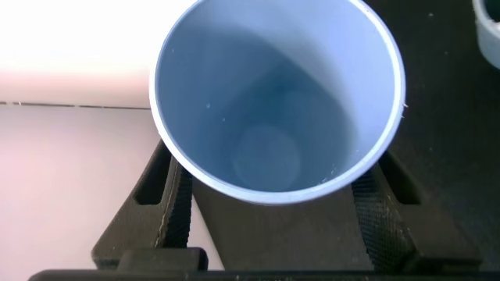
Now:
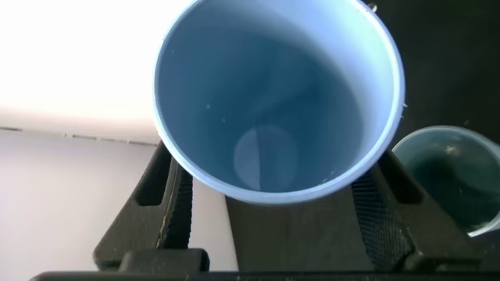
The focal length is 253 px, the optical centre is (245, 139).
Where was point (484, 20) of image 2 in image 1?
out of view
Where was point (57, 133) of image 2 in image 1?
out of view
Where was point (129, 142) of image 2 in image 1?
[18, 101]
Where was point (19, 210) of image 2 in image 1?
out of view
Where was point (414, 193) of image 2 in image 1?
on the gripper
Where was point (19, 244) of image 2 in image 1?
out of view
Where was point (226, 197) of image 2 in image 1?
hidden
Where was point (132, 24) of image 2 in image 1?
out of view
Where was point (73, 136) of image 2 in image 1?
out of view
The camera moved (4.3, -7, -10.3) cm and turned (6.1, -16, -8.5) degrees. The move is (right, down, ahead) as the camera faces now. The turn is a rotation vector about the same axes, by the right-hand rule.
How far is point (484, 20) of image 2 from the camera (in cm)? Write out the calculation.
Match in image 1: out of view, so can't triangulate
Estimated depth ≈ 22.2 cm
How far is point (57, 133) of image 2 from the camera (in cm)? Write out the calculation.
Match in image 1: out of view, so can't triangulate
Estimated depth ≈ 56.8 cm
